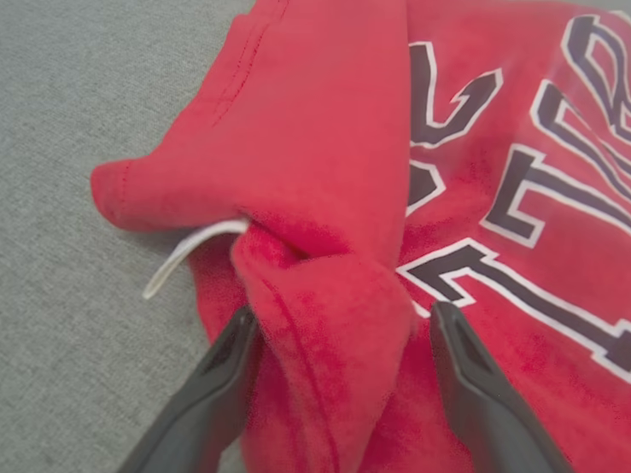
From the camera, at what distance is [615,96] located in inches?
5.68

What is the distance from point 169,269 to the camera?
0.389ft

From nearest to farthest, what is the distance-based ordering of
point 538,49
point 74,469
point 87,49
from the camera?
point 74,469
point 538,49
point 87,49

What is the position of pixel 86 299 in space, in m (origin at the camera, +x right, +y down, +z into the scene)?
(-0.064, 0.018, 0.120)

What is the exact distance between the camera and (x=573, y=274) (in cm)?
10.7

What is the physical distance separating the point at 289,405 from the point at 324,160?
0.06 meters

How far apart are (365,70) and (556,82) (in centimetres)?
6.2

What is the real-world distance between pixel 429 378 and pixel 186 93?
0.480 ft

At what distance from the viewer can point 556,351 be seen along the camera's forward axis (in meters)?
0.10

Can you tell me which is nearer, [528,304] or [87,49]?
[528,304]

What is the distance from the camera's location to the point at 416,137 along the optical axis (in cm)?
15.0

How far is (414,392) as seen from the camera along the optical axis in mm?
97

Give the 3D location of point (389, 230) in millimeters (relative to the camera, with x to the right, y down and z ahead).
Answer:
(19, -1, 110)

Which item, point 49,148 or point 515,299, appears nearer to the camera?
point 515,299

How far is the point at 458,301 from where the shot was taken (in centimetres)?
11.2

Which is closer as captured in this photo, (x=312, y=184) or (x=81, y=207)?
(x=312, y=184)

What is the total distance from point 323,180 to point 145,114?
9.6 centimetres

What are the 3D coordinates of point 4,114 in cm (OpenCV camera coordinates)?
(-12.4, -4.8, 17.7)

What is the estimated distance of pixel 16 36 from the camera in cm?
22.0

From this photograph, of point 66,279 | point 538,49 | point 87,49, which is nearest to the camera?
point 66,279

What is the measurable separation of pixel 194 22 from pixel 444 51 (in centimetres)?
12.7

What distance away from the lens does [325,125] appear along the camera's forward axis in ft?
0.42

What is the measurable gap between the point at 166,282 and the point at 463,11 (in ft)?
0.55
